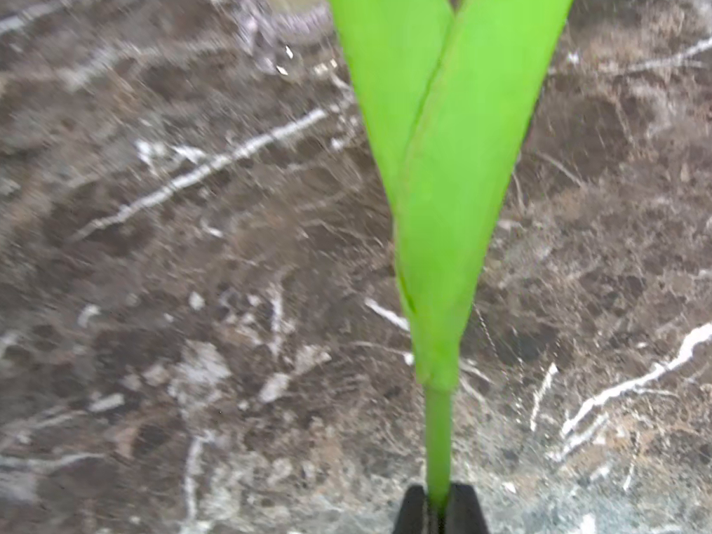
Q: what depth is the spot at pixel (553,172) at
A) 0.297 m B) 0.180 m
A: A)
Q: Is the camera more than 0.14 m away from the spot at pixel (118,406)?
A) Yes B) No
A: A)
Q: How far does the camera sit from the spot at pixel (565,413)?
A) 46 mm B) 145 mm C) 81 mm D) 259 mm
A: D)
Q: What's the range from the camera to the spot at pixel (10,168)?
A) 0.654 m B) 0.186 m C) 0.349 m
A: C)
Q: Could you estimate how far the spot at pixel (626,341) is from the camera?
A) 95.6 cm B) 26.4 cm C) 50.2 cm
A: B)
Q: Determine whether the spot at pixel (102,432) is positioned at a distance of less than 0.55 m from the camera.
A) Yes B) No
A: A)
